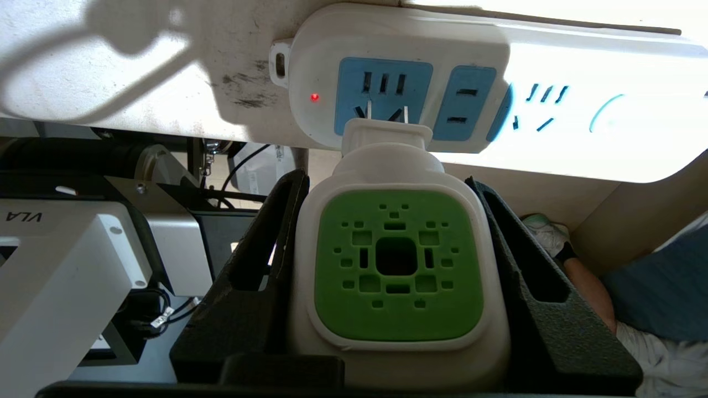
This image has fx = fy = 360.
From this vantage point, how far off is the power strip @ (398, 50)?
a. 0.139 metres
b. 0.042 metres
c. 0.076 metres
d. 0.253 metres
a. 0.139 metres
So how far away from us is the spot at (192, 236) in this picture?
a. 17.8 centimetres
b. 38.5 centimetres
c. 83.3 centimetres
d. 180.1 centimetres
b. 38.5 centimetres
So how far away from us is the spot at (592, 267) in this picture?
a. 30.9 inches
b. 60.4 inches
b. 60.4 inches
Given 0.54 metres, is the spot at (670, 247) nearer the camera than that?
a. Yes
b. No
b. No
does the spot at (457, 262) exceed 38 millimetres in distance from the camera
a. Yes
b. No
a. Yes
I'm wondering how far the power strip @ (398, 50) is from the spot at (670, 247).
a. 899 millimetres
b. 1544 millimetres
b. 1544 millimetres
